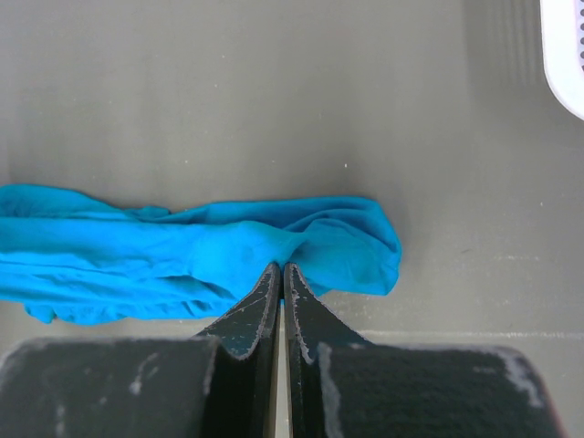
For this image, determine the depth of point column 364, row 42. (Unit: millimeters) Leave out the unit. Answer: 296
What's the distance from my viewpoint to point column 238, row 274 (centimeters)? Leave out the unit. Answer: 28
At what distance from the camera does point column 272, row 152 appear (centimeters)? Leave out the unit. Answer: 33
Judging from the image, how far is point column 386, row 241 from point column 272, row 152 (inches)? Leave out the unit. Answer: 5
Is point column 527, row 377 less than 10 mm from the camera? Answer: no
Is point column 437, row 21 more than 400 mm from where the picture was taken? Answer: no
